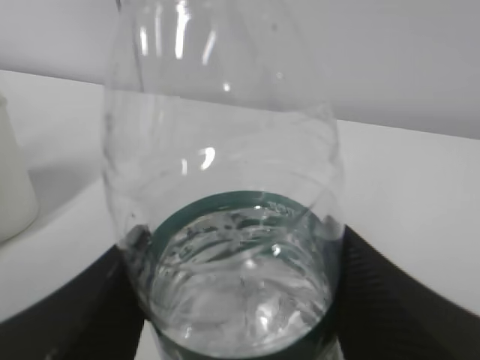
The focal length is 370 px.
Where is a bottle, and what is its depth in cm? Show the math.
Pixel: (222, 169)
Edge pixels: (104, 180), (341, 180)
Size in pixels = 341 - 104 = 237 px
Actual size: about 19.2 cm
Distance from the camera = focal length * actual size / size in pixels = 370 * 19.2 / 237 = 30.0 cm
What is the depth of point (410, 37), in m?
0.304
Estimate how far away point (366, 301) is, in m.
0.087
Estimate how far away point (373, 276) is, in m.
0.086
